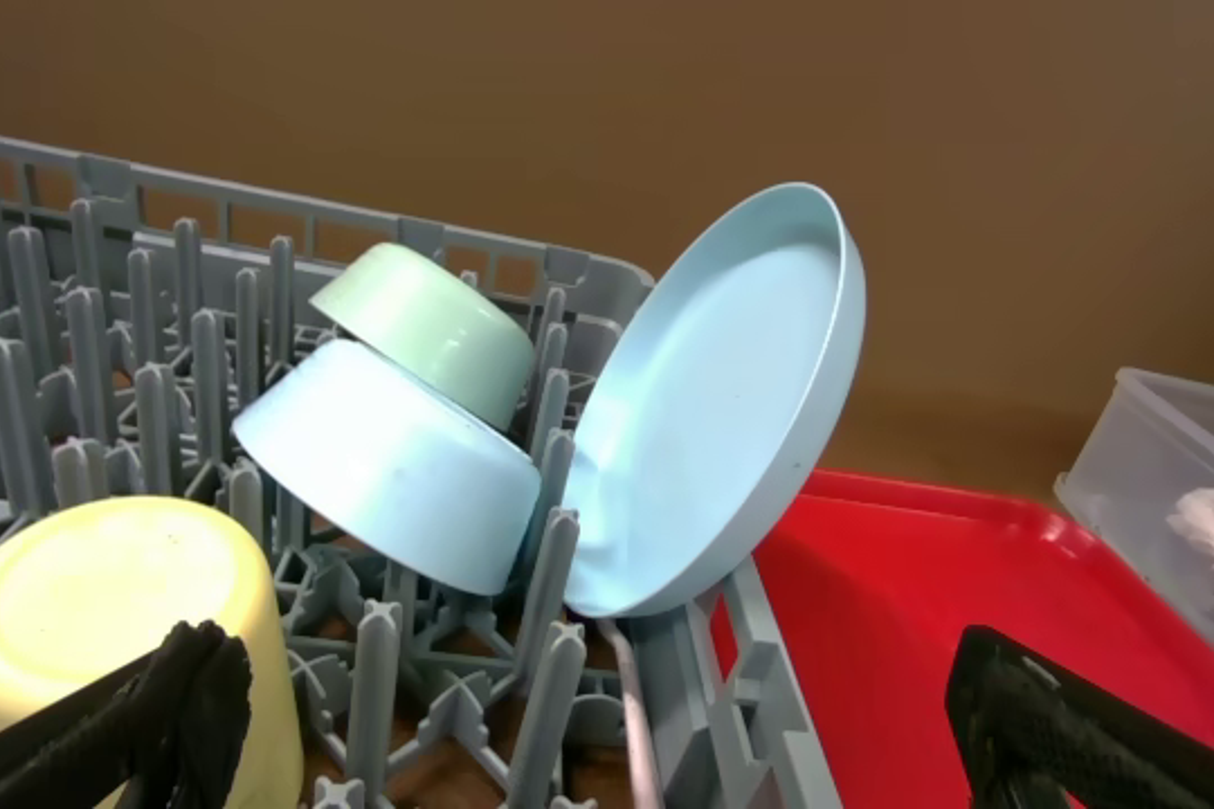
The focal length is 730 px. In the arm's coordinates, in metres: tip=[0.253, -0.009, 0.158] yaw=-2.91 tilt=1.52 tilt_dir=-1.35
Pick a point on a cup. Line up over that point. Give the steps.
Cup: at (93, 607)
Spot straight below the gripper: below the image
Gap right in the image ≈ -0.091 m
Gap up in the image ≈ 0.039 m
Image right, in the arm's axes = (cos(yaw), sin(yaw)) = (cos(-2.91), sin(-2.91)) = (-0.973, -0.230)
Image up, in the arm's axes = (-sin(yaw), cos(yaw)) = (0.230, -0.973)
Move = gap right × image right + gap up × image up = -0.091 × (-0.973, -0.230) + 0.039 × (0.230, -0.973) = (0.098, -0.017) m
New position = tip + move = (0.253, -0.009) + (0.098, -0.017) = (0.351, -0.026) m
Distance to move = √(0.098² + (-0.017)²) = 0.099 m
Lined up before the move (within 0.02 m)? 0.099 ≥ 0.02, so no
